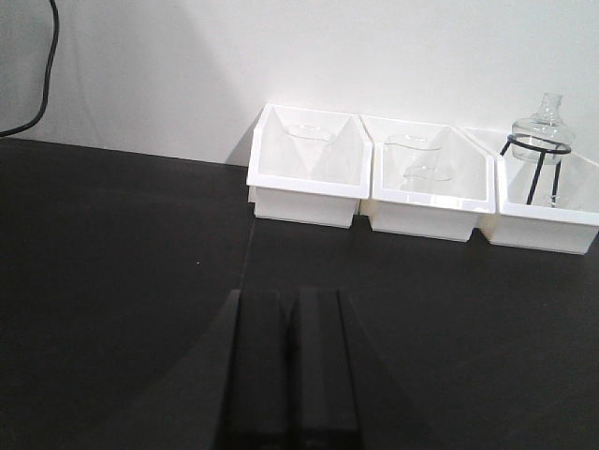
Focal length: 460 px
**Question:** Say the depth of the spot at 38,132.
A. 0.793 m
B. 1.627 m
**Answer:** A.

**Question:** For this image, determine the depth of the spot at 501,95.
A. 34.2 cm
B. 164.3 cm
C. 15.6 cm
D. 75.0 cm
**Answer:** D.

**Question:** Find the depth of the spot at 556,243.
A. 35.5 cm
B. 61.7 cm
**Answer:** B.

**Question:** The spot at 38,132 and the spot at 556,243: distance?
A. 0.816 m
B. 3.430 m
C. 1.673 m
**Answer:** A.

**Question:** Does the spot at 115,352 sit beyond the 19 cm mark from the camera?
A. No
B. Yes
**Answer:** B.

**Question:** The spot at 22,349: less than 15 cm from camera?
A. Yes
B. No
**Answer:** B.

